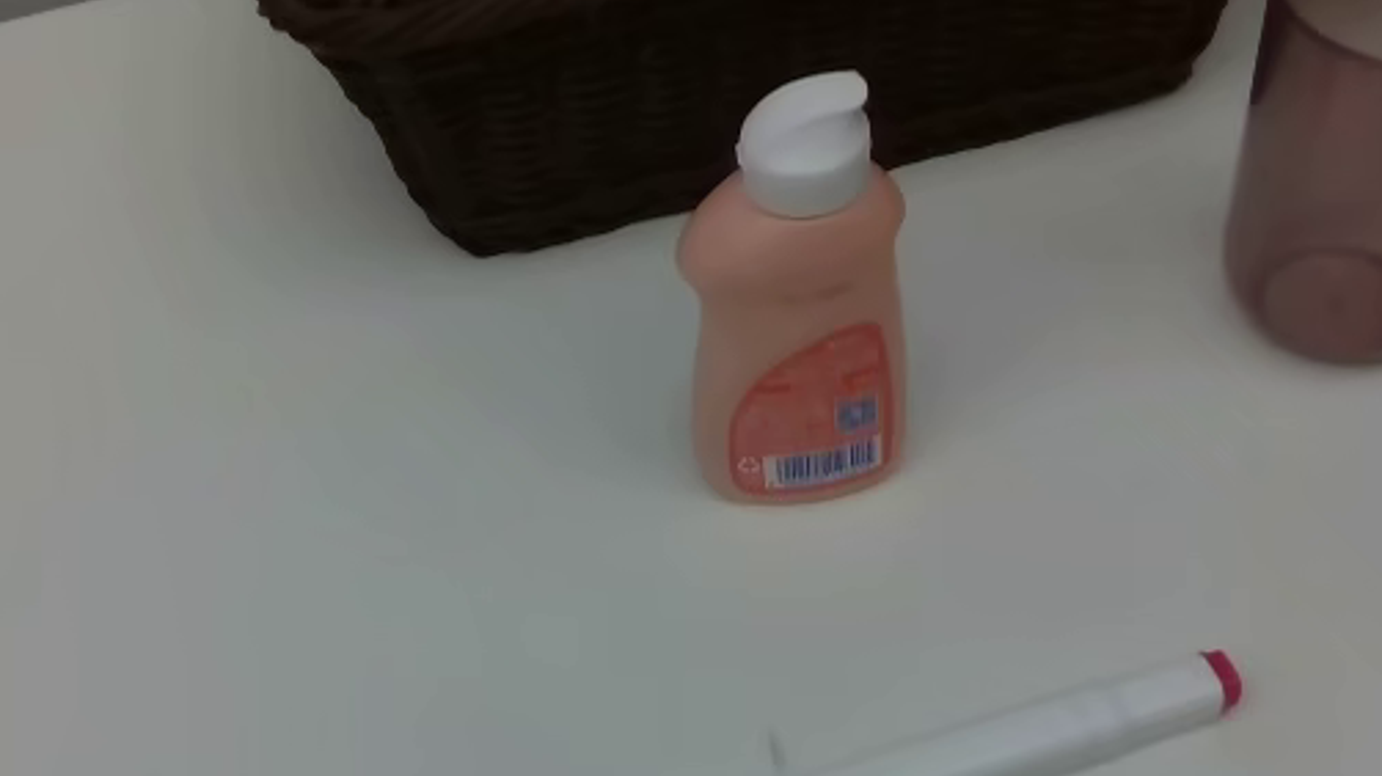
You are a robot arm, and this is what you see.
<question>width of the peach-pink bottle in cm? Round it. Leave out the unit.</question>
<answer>5</answer>
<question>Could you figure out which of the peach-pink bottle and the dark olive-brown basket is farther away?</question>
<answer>dark olive-brown basket</answer>
